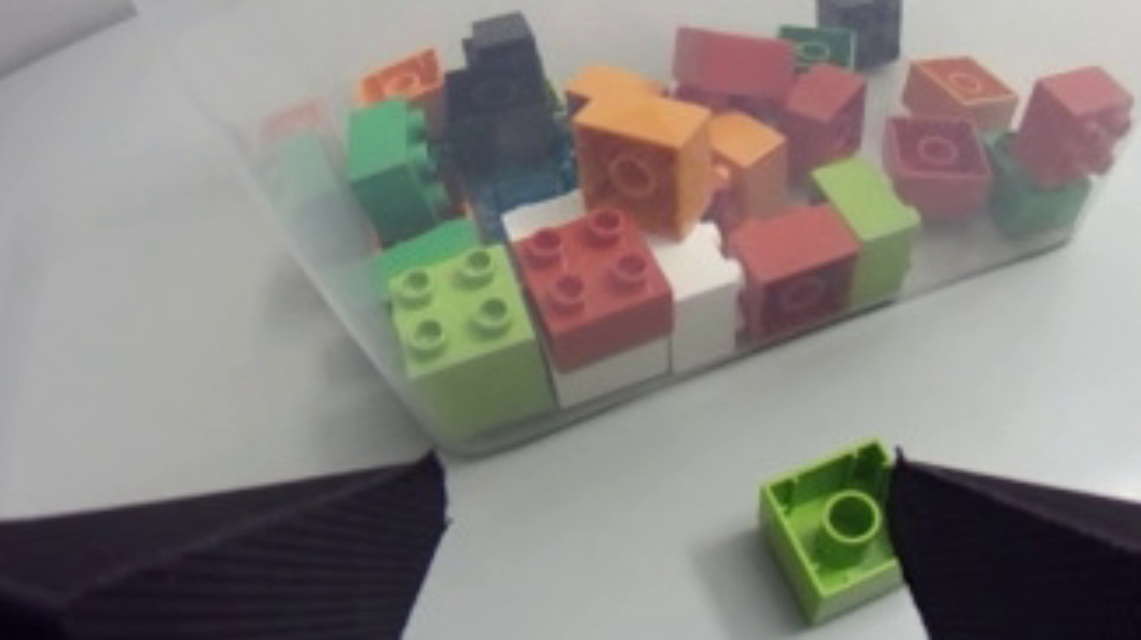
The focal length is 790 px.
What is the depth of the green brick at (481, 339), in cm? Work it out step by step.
True size: about 3.0 cm
Endpoints: (404, 364), (531, 324)
Size in pixels = sqrt((531 - 404)^2 + (364 - 324)^2) = 133 px
Depth = focal length * true size / size in pixels = 790 * 3.0 / 133 = 17.8 cm
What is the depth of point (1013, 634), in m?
0.070
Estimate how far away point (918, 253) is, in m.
0.217
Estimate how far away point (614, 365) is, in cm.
20.1
